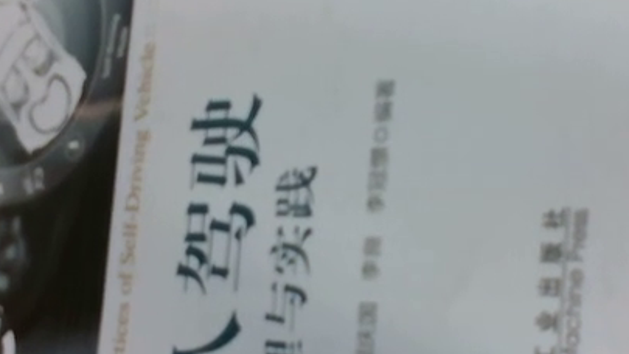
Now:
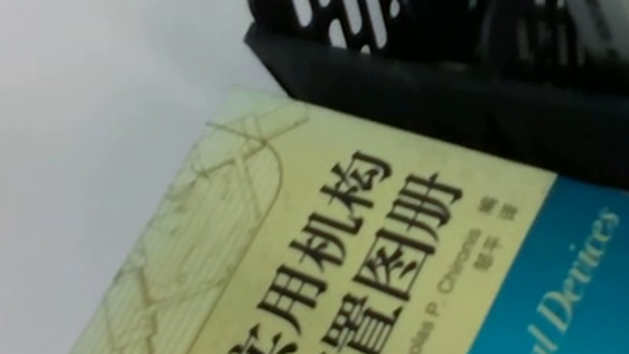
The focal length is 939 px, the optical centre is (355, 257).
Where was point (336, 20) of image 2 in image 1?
out of view
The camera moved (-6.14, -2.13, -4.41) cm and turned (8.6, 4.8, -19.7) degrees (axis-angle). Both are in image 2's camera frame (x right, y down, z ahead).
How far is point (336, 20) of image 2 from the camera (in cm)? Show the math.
Match in image 1: out of view, so can't triangulate
Estimated depth ≈ 31.4 cm
